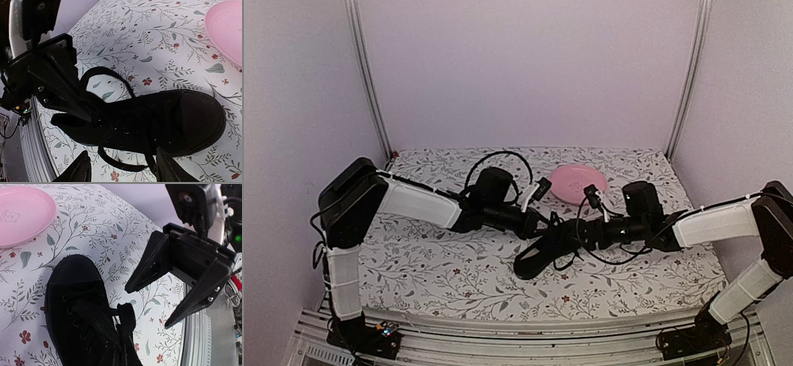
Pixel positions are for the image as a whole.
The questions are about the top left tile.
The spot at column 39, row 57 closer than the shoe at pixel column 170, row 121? Yes
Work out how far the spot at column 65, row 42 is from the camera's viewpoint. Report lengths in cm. It's about 14.6 cm away.
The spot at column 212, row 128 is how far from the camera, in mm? Around 110 mm.
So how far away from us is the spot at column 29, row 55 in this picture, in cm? About 10.8 cm.
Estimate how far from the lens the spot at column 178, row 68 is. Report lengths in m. Its depth is about 0.202 m.
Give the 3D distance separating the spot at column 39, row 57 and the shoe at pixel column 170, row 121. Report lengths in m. roughly 0.157 m
